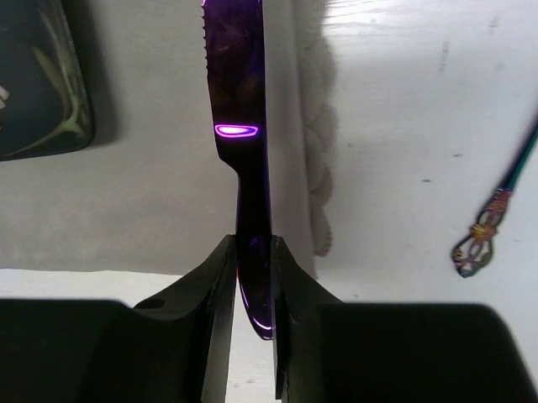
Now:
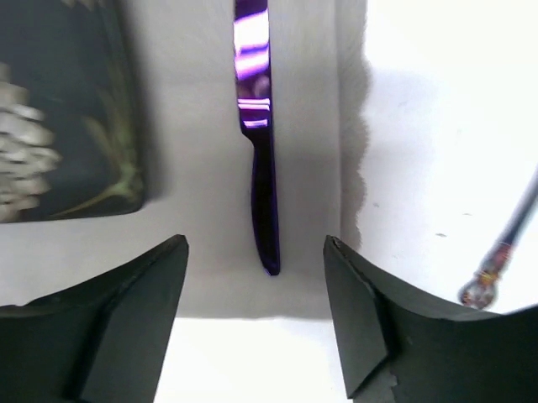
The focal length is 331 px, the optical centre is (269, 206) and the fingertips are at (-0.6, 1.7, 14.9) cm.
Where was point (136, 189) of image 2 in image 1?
[82, 123]
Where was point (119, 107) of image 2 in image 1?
[60, 29]
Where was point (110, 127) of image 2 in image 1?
[57, 56]
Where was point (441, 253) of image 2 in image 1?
[429, 201]
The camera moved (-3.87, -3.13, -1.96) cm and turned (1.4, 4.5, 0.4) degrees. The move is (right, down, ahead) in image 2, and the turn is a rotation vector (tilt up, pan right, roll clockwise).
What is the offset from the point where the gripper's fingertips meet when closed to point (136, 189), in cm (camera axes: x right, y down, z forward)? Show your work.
In image 1: (82, 123)
Lens distortion: small
Corrected for the turn = (82, 123) rotated by (-1.4, -4.5, -0.4) degrees = (47, 129)
Parallax in x = 47 - 136 = -89 px
Pixels from centre = 47 - 269 = -222 px
Depth = (focal length × move right - pixels from centre × move ahead) / parallax = (331 × (-3.87) - (-222) × (-1.96)) / (-89) = (-1280.97 - 435.12) / (-89) = -1716.09 / (-89) = 19.3 cm
Right of the camera = (x - centre x) × depth / focal length = (136 - 269) × 19.3 / 331 = -7.8 cm
Down from the camera = (y - centre y) × depth / focal length = (189 - 206) × 19.3 / 331 = -1.0 cm
From the fingertips = (right, down, depth) - fingertips = (-7.8, -1.0, 19.3) - (-0.6, 1.7, 14.9) = (-7.2, -2.7, 4.4) cm
Between the fingers? no
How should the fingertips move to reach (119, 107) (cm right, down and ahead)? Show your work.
In image 1: (60, 29)
Lens distortion: small
Corrected for the turn = (60, 29) rotated by (-1.4, -4.5, -0.4) degrees = (23, 31)
Parallax in x = 23 - 119 = -96 px
Pixels from centre = 23 - 269 = -246 px
Depth = (focal length × move right - pixels from centre × move ahead) / parallax = (331 × (-3.87) - (-246) × (-1.96)) / (-96) = (-1280.97 - 482.16) / (-96) = -1763.13 / (-96) = 18.4 cm
Right of the camera ≈ -8.4 cm
Down from the camera ≈ -5.6 cm
From the fingertips = (right, down, depth) - fingertips = (-8.4, -5.6, 18.4) - (-0.6, 1.7, 14.9) = (-7.8, -7.3, 3.5) cm
Between the fingers? no
